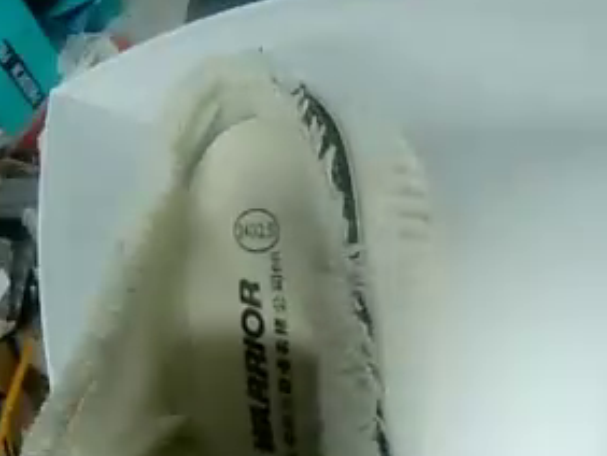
> Pick the farther one: the point at x=521, y=306 or the point at x=240, y=1.
The point at x=240, y=1.
> Are the camera and the point at x=483, y=291 separated by more than 0.5 m?
No.
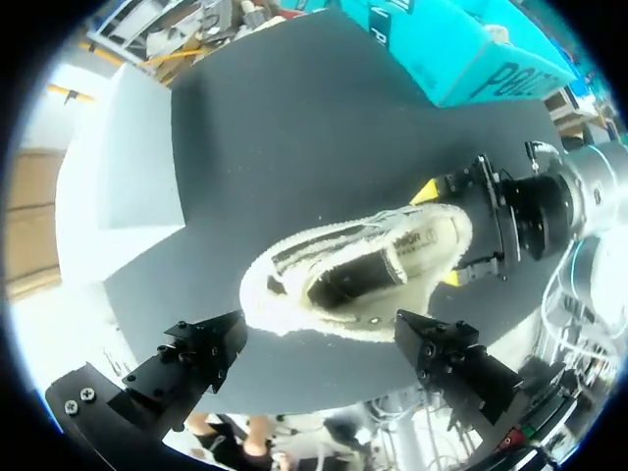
> Pick the farther one: the point at x=385, y=386 or the point at x=443, y=263.
The point at x=385, y=386.
> Are the camera and the point at x=285, y=313 separated by more than 0.4 m?
No.
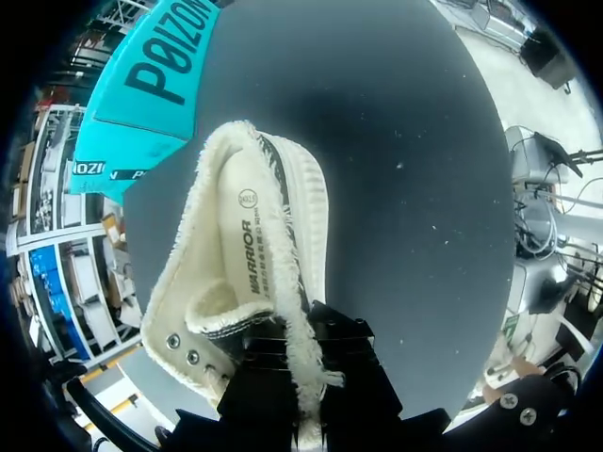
> Pick the farther one: the point at x=326, y=160 or the point at x=214, y=77.
The point at x=214, y=77.
> Are the camera and the point at x=366, y=259 separated by more than 0.09 m?
Yes.
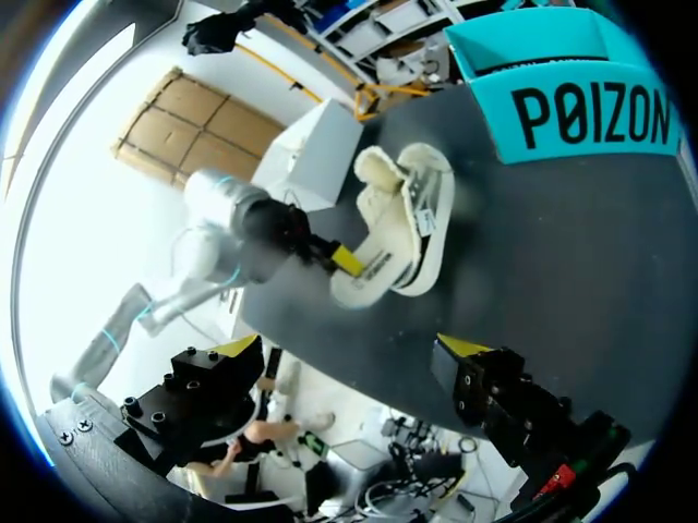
> Pick the farther one: the point at x=426, y=291 or the point at x=214, y=314.
The point at x=214, y=314.
> Are the camera and the point at x=483, y=208 separated by more than 0.5 m?
No.
